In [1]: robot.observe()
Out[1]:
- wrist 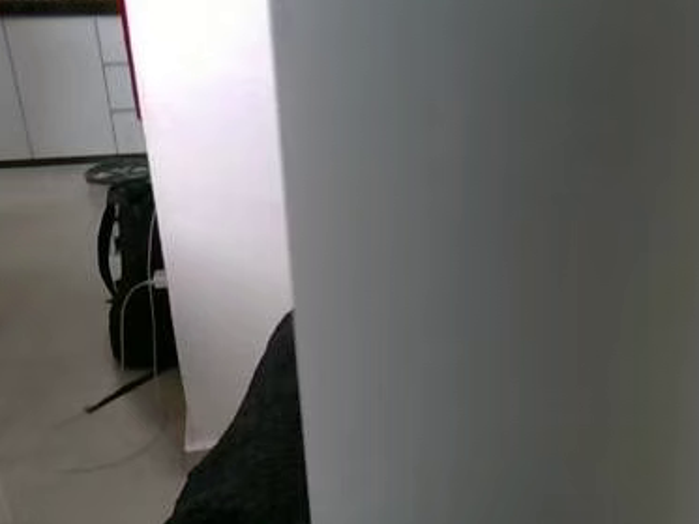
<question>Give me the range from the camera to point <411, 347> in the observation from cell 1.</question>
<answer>roughly 0.060 m</answer>
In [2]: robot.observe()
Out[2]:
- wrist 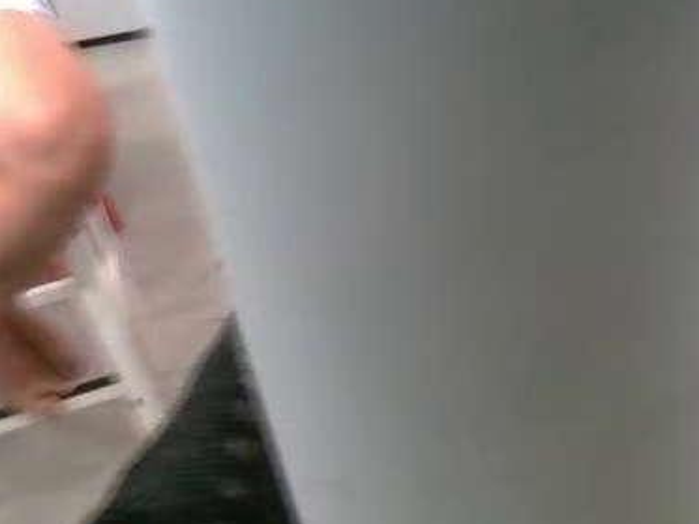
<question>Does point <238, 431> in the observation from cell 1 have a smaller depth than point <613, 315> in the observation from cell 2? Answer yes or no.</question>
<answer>no</answer>
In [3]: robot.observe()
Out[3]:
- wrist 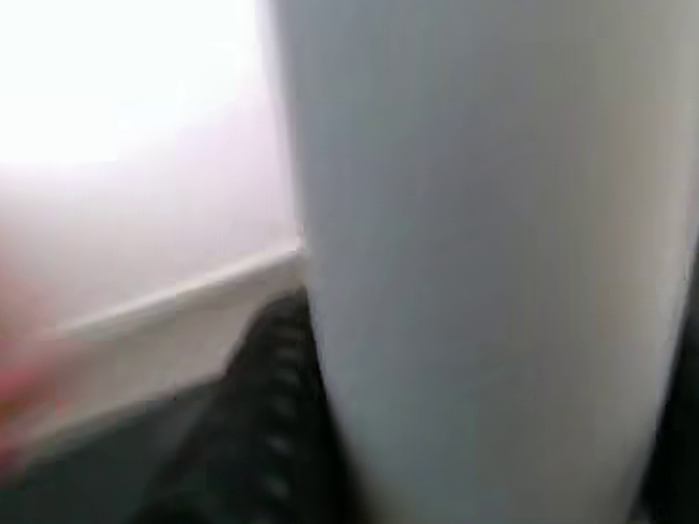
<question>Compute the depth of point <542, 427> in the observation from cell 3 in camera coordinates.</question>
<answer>roughly 0.061 m</answer>
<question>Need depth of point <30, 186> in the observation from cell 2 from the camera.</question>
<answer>roughly 0.797 m</answer>
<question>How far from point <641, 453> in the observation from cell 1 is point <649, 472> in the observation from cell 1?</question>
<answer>roughly 0.002 m</answer>
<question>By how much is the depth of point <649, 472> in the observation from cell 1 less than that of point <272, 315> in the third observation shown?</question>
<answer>0.022 m</answer>
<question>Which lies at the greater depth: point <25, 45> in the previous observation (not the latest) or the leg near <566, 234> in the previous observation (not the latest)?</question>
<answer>point <25, 45> in the previous observation (not the latest)</answer>
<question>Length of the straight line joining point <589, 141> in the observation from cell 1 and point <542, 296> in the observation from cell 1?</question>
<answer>roughly 0.012 m</answer>
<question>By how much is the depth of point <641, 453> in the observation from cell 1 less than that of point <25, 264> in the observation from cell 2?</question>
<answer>0.809 m</answer>
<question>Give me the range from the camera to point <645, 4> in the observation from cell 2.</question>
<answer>roughly 0.042 m</answer>
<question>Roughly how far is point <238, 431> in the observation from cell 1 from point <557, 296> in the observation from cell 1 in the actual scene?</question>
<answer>roughly 0.037 m</answer>
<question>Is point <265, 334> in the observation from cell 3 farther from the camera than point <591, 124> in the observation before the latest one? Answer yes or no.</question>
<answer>yes</answer>
